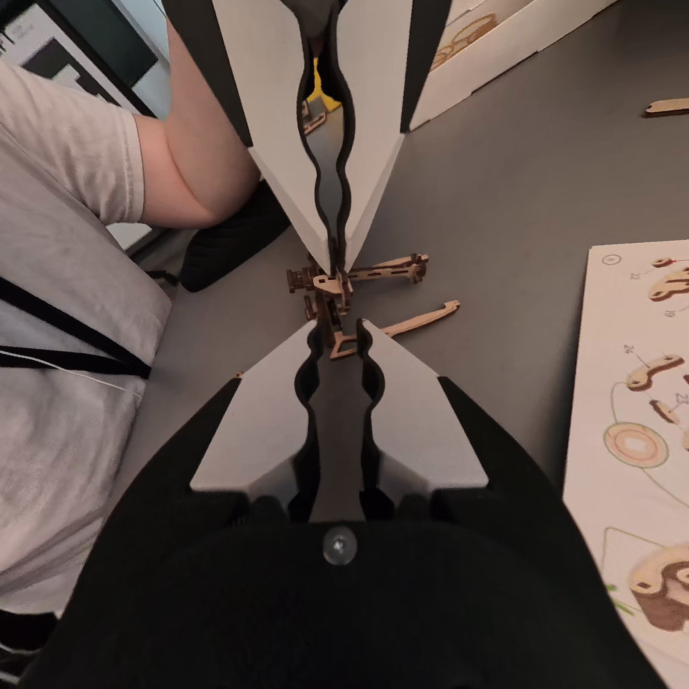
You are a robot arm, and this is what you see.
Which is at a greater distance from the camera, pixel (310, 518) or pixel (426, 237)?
Pixel (426, 237)

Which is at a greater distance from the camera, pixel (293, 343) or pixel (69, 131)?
Pixel (69, 131)

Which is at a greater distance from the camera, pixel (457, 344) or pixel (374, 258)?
Pixel (374, 258)

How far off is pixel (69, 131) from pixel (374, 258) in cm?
30.0 centimeters

